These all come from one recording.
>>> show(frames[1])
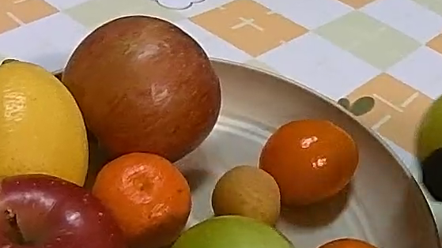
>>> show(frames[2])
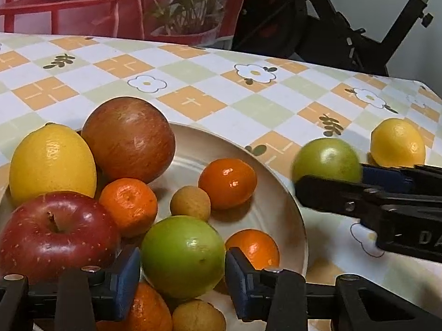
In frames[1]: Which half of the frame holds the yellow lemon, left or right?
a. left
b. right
a
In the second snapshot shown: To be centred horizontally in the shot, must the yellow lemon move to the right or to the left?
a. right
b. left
a
